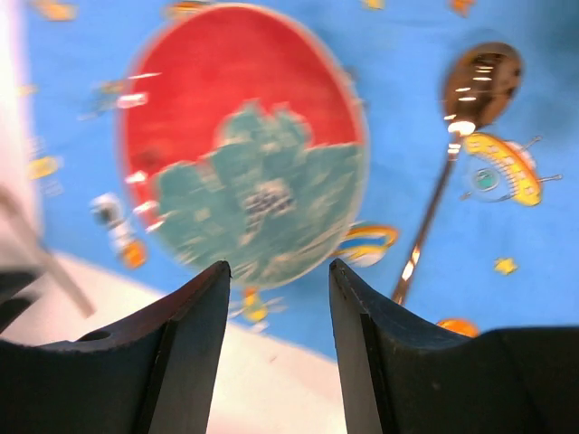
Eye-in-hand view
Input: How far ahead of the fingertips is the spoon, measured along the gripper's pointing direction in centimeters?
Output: 11.2 centimetres
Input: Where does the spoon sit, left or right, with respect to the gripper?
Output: right
